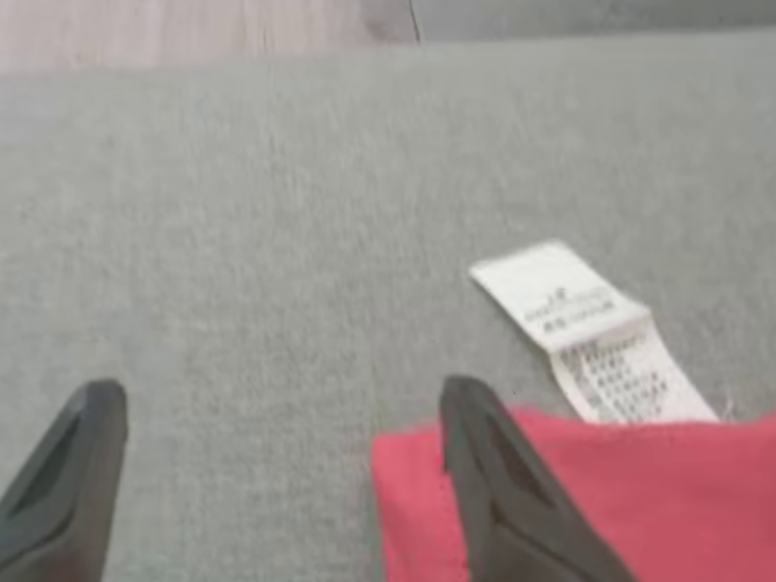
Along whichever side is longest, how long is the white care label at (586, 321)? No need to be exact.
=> around 5 cm
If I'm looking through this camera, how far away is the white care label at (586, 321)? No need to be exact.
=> Looks like 19 cm.
